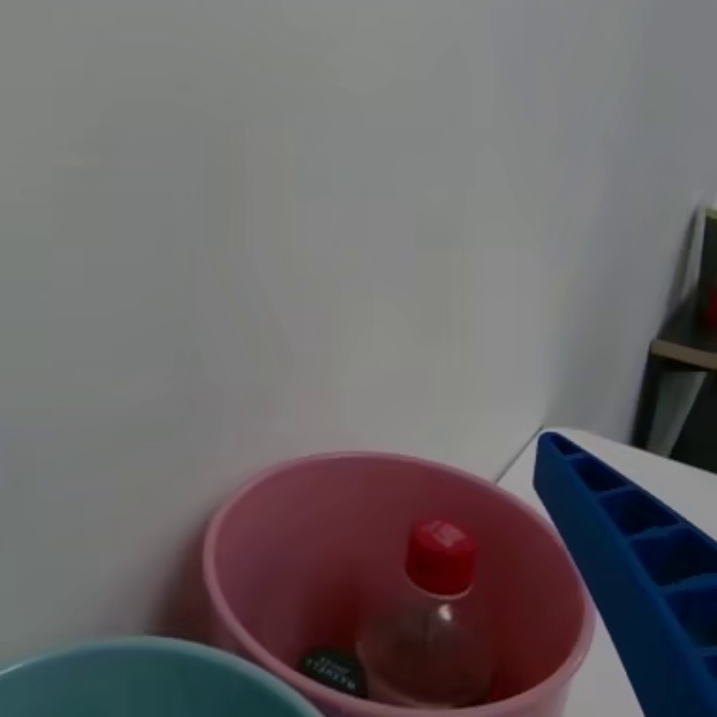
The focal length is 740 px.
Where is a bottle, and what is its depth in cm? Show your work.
Location: (438, 646)
Edge pixels: (363, 626), (477, 608)
Apparent span = √((477 - 363)² + (626 - 608)²) = 115 px
Actual span ≈ 5.7 cm
Distance = focal length · actual span / apparent span = 740 · 5.7 / 115 = 36.7 cm
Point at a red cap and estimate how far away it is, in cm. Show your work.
Location: (438, 557)
Edge pixels: (437, 595), (444, 522)
Apparent span = √((444 - 437)² + (595 - 522)²) = 73 px
Actual span ≈ 3.3 cm
Distance = focal length · actual span / apparent span = 740 · 3.3 / 73 = 33.5 cm
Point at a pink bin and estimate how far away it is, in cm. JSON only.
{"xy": [291, 561], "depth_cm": 39.1}
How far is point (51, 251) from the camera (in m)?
0.25
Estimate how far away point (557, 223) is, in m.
0.72
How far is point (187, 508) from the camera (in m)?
0.34
